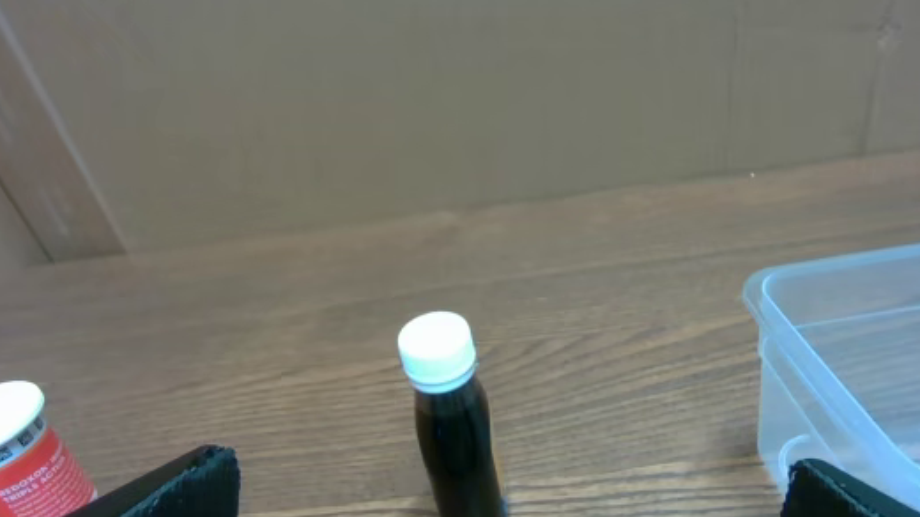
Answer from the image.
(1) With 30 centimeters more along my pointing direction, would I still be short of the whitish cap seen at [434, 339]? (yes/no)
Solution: No
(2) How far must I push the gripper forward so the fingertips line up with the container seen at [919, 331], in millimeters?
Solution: Around 175 millimeters
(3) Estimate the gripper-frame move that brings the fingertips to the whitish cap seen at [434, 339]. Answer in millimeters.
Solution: Left 30 millimeters, then down 52 millimeters, then forward 126 millimeters
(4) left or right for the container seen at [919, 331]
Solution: Right
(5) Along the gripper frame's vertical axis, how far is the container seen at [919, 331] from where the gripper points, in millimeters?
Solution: Down 78 millimeters
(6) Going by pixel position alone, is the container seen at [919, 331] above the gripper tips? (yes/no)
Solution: Yes
